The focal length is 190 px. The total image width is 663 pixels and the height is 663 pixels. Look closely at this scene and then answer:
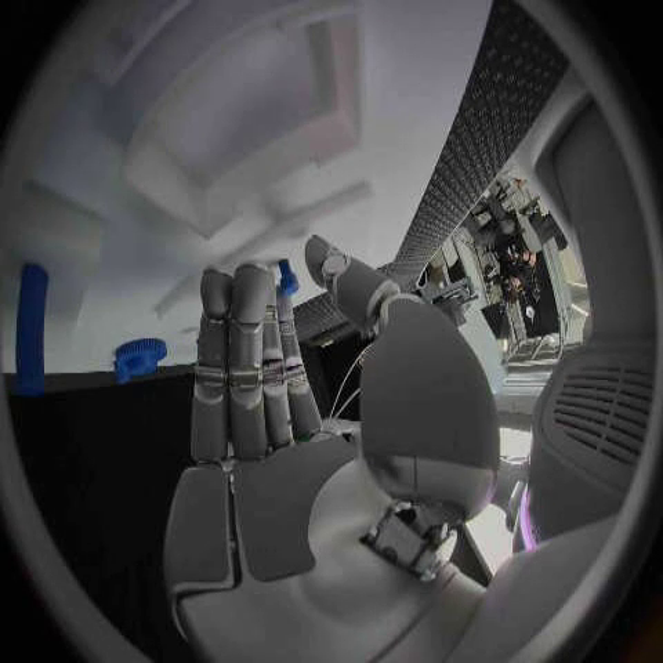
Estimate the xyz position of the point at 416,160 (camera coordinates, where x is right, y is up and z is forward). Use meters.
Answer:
(0.055, 0.083, 0.088)

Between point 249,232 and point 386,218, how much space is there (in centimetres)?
10.8

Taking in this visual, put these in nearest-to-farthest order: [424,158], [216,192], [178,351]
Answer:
[216,192]
[424,158]
[178,351]

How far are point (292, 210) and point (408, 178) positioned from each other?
7.9 centimetres

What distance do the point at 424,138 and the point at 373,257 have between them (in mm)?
138

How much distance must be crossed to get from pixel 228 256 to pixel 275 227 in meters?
0.04

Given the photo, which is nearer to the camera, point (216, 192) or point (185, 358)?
point (216, 192)

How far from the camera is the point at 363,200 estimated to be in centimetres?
10.8

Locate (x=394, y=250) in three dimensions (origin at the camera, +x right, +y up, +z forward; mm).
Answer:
(85, 81, 217)

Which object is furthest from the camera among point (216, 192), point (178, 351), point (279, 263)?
point (178, 351)

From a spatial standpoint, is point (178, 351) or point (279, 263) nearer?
point (279, 263)

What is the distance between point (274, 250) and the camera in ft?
0.38

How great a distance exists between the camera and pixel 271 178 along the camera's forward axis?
70 mm

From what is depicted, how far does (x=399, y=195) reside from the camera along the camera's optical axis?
116 mm

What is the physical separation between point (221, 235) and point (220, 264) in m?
0.03

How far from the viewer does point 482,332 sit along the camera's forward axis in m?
2.63

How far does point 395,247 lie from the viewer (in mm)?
211

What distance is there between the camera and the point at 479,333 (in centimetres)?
264.9

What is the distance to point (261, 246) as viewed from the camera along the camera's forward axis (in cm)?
10.8

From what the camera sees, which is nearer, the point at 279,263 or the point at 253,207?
the point at 253,207

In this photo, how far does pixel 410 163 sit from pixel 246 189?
0.310ft

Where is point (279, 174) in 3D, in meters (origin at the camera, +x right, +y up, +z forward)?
(-0.021, 0.055, 0.070)

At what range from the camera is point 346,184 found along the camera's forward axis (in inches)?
3.58
